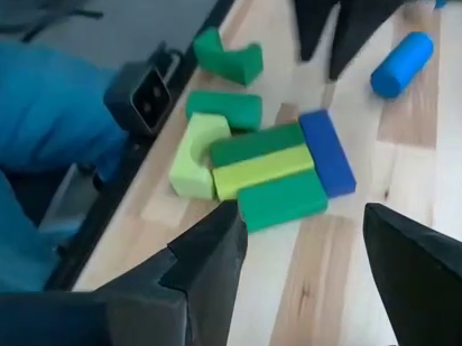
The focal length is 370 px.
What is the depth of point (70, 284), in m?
0.25
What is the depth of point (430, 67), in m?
0.34
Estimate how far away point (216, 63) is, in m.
0.35
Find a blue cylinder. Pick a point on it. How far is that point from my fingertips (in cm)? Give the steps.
Where the fingertips would meet: at (306, 216), depth: about 10.9 cm
Blue cylinder: at (402, 63), depth: about 30.7 cm
Ahead = object depth - fingertip depth = 30.7 - 10.9 = 19.8 cm
Right of the fingertips: about 10.0 cm
Down from the fingertips: about -9.6 cm
Straight-line distance = sqrt(ahead^2 + right^2 + down^2) = sqrt(19.8^2 + 10.0^2 + (-9.6)^2) = 24.2 cm
